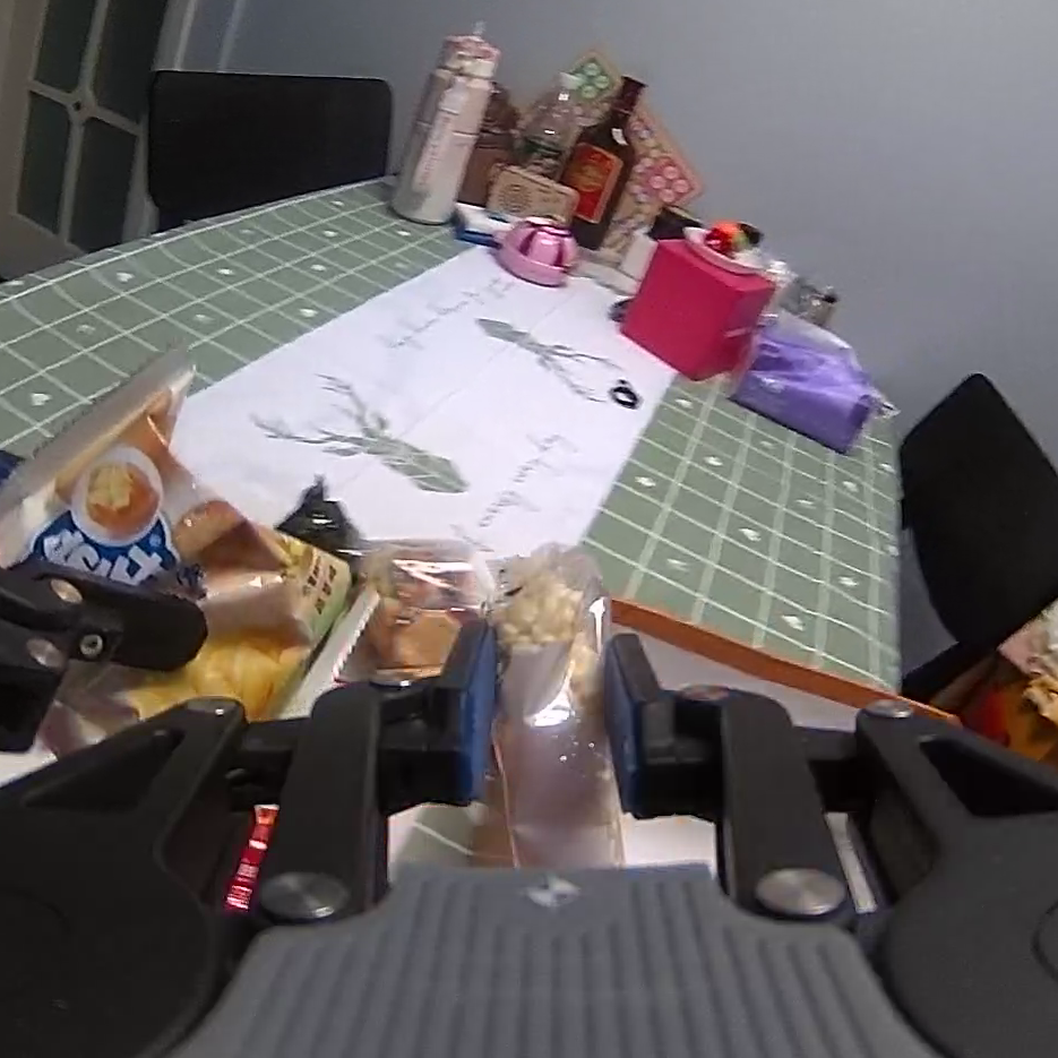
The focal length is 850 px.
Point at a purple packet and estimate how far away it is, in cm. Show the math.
Pixel: (811, 388)
Endpoints: (752, 354), (874, 411)
Apparent size = sqrt((874 - 752)^2 + (411 - 354)^2) = 135 px
Physical size: about 15.0 cm
Depth = focal length * physical size / apparent size = 850 * 15.0 / 135 = 94.4 cm
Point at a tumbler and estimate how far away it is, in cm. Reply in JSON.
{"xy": [444, 134], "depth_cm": 97.6}
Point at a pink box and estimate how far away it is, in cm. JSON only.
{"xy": [693, 309], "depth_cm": 91.3}
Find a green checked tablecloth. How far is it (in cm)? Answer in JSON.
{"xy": [206, 286], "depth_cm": 72.1}
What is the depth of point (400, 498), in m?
0.574
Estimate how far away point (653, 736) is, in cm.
10.1
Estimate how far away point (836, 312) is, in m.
1.157
